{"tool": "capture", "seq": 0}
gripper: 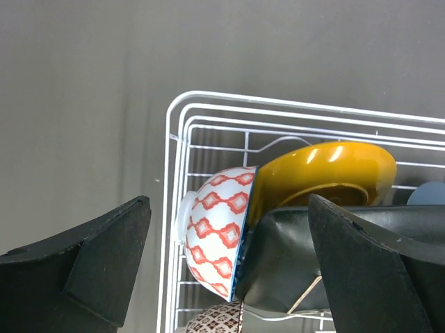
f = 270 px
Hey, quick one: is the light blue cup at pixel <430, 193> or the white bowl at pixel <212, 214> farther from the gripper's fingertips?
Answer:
light blue cup
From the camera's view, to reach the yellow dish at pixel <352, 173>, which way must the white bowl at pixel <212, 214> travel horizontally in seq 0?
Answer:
right
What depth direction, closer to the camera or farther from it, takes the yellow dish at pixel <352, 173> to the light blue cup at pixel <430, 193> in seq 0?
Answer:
farther
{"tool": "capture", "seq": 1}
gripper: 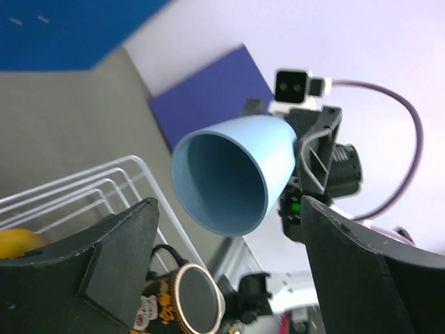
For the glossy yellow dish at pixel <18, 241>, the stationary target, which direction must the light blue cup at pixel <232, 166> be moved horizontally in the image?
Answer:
left
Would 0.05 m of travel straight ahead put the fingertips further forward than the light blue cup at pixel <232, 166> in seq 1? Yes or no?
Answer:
no
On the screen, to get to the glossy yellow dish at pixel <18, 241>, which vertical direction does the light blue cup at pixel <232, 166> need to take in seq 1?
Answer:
down
